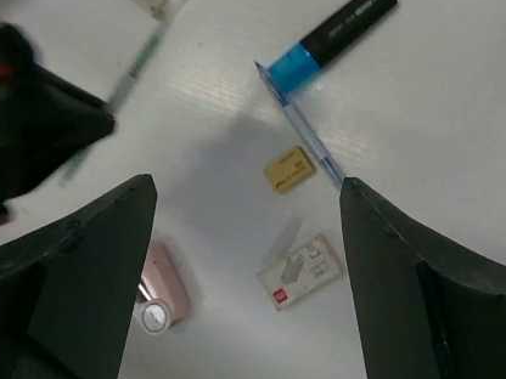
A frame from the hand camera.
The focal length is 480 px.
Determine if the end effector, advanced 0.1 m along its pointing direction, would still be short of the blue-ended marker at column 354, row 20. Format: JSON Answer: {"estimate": true}
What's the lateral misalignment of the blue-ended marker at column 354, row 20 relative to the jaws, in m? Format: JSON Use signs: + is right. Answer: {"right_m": 0.070}
